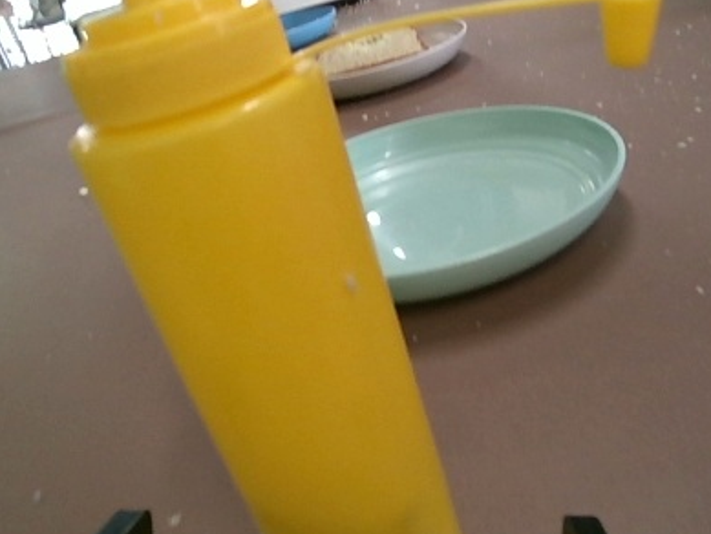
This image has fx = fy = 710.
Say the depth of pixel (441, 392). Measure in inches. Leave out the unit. 10.0
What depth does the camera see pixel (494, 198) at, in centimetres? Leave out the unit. 36.6
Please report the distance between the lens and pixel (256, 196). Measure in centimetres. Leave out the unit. 12.0
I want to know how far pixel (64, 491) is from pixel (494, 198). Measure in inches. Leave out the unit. 9.3
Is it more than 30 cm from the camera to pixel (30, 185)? Yes.
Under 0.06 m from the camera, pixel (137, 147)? No.
